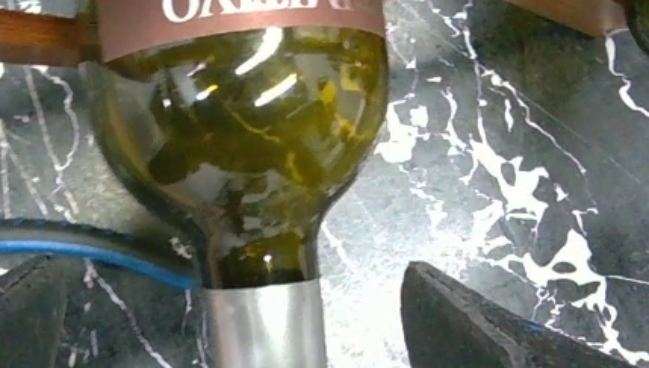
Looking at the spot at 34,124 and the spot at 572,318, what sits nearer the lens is the spot at 34,124.
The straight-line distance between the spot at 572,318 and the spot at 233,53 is 20 centimeters.
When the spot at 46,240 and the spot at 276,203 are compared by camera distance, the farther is the spot at 46,240.
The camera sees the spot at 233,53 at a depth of 13 centimeters.
